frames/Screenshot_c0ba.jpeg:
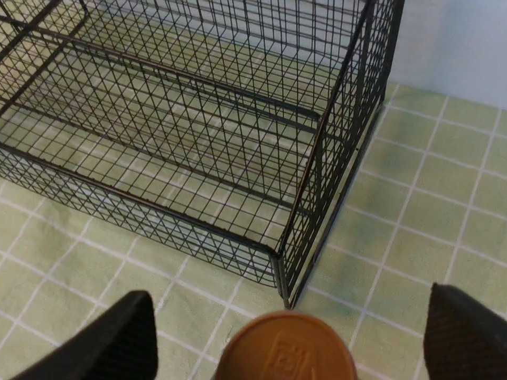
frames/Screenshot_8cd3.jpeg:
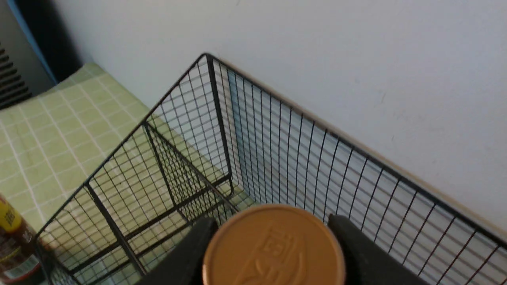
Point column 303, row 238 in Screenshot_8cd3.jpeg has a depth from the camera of 9.5 cm.
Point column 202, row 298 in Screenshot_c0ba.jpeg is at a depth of 37.7 cm.
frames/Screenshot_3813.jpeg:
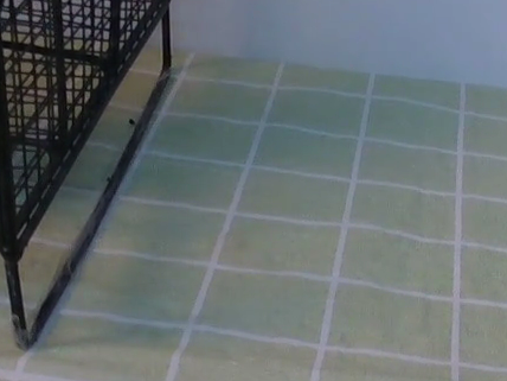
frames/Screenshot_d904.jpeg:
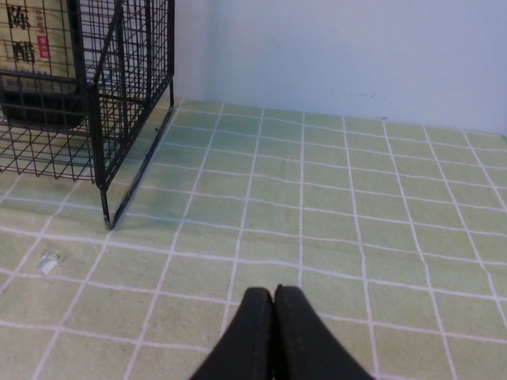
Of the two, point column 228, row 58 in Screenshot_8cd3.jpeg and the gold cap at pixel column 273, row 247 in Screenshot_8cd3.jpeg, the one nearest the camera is the gold cap at pixel column 273, row 247 in Screenshot_8cd3.jpeg.
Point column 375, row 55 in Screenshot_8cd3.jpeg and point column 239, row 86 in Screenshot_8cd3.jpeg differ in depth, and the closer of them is point column 375, row 55 in Screenshot_8cd3.jpeg.
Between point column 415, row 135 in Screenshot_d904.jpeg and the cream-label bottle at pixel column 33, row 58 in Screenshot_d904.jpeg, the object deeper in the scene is point column 415, row 135 in Screenshot_d904.jpeg.
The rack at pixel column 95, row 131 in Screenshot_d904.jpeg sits 32.6 cm from the camera.
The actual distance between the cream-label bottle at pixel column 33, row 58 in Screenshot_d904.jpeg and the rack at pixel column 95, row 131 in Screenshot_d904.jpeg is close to 12.2 cm.
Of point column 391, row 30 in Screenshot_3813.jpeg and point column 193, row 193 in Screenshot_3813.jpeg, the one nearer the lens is point column 193, row 193 in Screenshot_3813.jpeg.
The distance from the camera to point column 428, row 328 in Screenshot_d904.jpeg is 32.0 cm.
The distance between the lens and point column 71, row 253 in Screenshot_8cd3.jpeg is 49.6 cm.
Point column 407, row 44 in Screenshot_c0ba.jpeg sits 43.7 cm from the camera.
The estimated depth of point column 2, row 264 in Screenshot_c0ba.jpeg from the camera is 42.3 cm.
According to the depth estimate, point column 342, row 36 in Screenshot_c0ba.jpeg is 44.8 cm from the camera.
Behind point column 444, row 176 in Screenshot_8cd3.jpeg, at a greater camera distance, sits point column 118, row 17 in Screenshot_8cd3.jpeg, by 32.6 cm.
